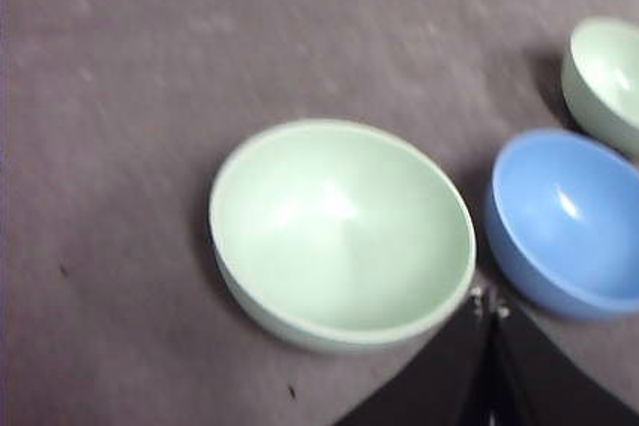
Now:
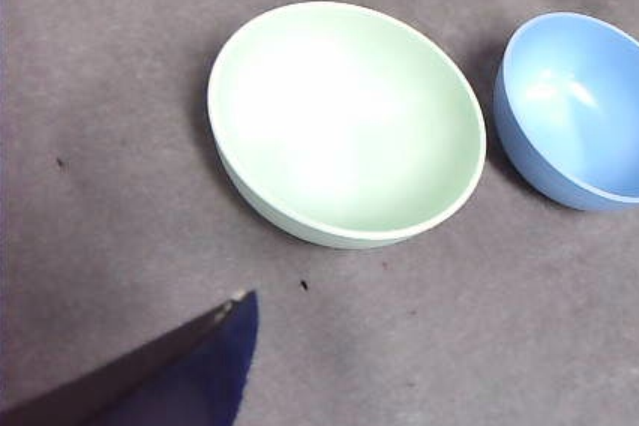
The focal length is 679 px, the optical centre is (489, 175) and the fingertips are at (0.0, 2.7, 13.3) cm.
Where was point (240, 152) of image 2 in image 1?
[239, 259]
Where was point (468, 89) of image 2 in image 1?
[459, 198]
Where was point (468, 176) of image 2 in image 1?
[458, 279]
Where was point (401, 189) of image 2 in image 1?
[393, 292]
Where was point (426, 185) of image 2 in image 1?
[418, 288]
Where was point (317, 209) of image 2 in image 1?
[310, 312]
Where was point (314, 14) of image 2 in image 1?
[316, 133]
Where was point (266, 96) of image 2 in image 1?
[266, 208]
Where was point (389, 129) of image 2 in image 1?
[382, 237]
